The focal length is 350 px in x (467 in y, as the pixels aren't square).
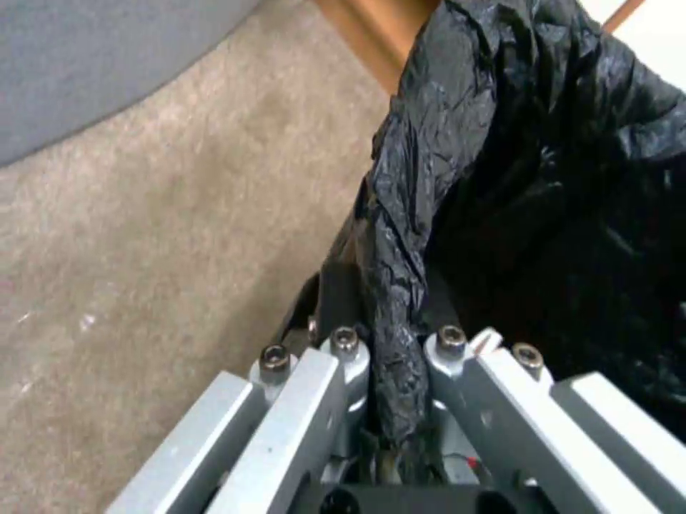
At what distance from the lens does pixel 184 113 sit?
420 mm

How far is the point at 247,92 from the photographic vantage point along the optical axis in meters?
0.485

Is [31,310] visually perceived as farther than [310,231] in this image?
No

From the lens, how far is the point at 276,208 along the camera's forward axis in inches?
17.59

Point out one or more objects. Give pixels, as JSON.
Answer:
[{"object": "crinkled black bag", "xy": [514, 178]}]

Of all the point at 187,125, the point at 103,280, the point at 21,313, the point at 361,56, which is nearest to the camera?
the point at 21,313

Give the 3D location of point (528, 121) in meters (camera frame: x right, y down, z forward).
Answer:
(0.090, -0.049, 0.169)

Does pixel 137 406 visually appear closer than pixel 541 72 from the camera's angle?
No

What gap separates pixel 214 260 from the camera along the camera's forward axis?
1.250 ft

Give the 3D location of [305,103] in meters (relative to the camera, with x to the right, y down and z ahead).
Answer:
(-0.060, -0.178, 0.538)

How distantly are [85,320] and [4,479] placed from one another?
96 mm

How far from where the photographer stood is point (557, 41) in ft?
0.497

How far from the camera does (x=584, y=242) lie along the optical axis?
195 millimetres

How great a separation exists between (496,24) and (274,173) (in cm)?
35.3

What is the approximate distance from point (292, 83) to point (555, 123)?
17.24 inches

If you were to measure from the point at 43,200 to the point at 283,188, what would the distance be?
0.246 m

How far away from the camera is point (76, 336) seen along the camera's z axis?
0.294 meters

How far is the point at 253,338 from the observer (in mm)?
377
